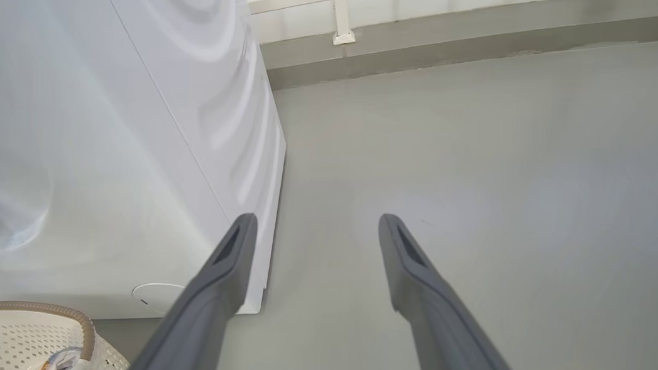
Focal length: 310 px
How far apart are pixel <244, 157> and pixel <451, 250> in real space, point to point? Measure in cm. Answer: I get 35cm.
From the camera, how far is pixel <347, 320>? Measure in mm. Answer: It's roughly 448mm from the lens.
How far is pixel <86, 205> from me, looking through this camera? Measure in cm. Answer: Approximately 27cm.
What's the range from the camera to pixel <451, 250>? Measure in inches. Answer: Roughly 20in from the viewpoint.
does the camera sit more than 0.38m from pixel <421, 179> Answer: Yes
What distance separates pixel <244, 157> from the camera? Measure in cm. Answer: Depth: 45cm.
